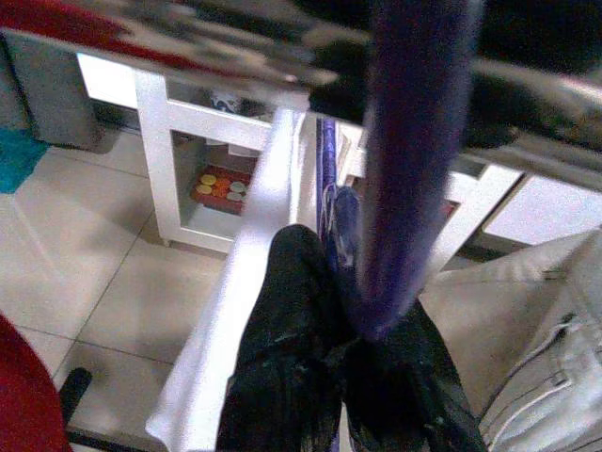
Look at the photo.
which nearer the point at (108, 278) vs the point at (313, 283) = point at (313, 283)
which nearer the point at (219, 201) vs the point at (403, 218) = point at (403, 218)
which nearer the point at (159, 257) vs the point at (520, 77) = point at (520, 77)
